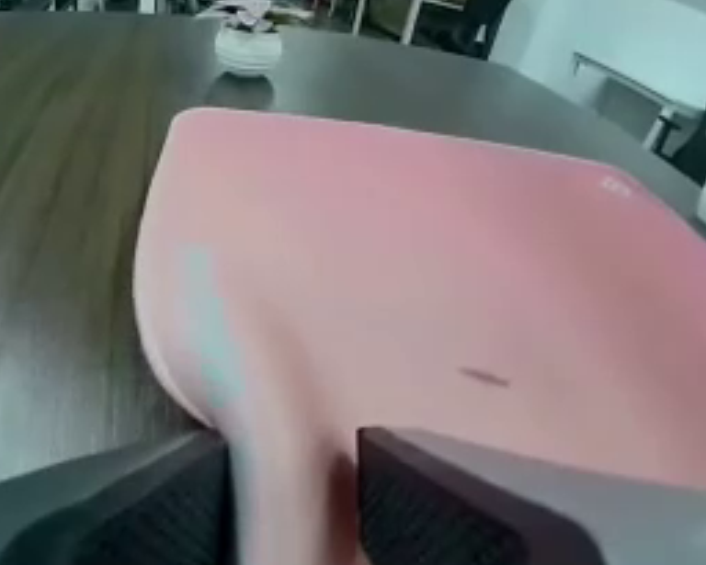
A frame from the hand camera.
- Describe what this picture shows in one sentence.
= A gripper's two dark fingers are around the raised edge of a flexible pink sheet on a dark wood-grain table, with a small white potted plant behind it.
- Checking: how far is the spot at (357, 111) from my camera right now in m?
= 0.338
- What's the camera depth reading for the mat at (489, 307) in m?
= 0.162
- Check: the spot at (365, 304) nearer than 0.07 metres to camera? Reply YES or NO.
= NO
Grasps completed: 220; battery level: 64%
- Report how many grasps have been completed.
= 220 grasps have been completed.
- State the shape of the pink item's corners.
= Rounded
